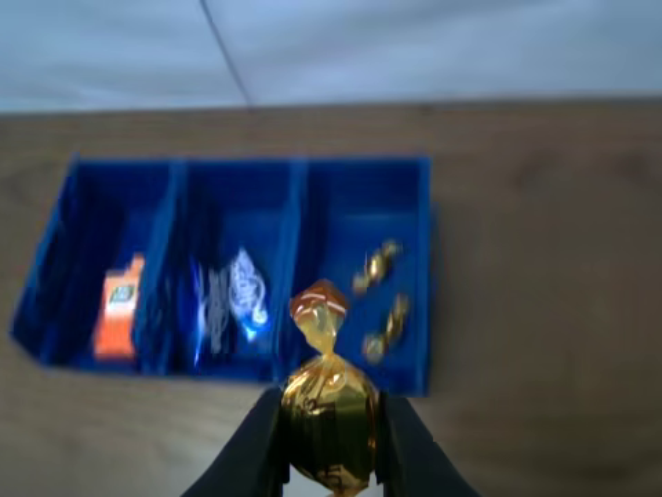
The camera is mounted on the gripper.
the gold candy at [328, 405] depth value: 85 millimeters.
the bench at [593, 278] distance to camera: 365 millimeters.
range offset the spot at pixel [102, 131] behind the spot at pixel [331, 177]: 149 millimeters.
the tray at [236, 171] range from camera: 372 millimeters.
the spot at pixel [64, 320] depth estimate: 359 millimeters.
